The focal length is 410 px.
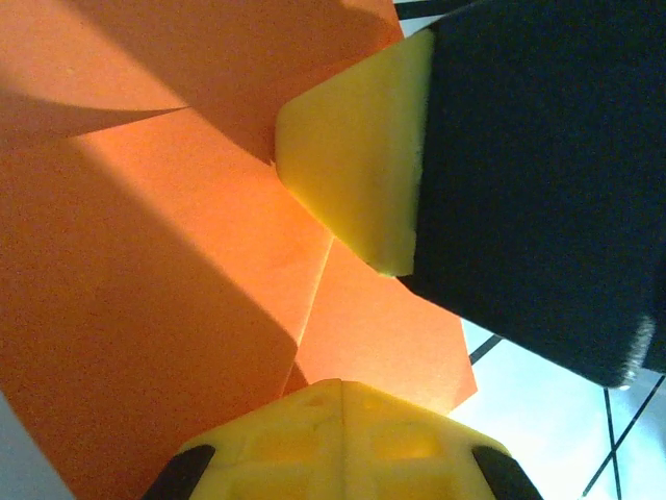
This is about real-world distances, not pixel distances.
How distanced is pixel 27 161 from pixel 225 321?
4.2 centimetres

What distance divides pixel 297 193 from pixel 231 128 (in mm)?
18

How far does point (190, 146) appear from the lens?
2.96 inches

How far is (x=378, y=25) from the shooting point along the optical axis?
0.10 metres

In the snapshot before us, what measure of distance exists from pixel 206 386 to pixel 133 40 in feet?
0.21

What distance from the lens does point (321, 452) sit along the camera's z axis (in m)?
0.06

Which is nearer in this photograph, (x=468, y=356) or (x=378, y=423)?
(x=378, y=423)

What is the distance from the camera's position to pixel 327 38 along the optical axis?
90 millimetres

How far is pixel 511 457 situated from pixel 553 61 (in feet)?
0.18

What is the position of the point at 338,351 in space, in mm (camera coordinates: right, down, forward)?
(2, 23, 98)

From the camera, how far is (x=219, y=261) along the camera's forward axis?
0.262 ft

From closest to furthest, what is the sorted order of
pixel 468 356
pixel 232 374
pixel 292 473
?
pixel 292 473 → pixel 232 374 → pixel 468 356

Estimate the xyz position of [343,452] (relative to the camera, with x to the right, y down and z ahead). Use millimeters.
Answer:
(2, 31, 63)

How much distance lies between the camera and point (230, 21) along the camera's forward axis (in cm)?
7.8

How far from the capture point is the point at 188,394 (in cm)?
7.8

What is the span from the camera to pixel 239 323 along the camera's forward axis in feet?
0.27

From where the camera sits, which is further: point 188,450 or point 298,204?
point 298,204
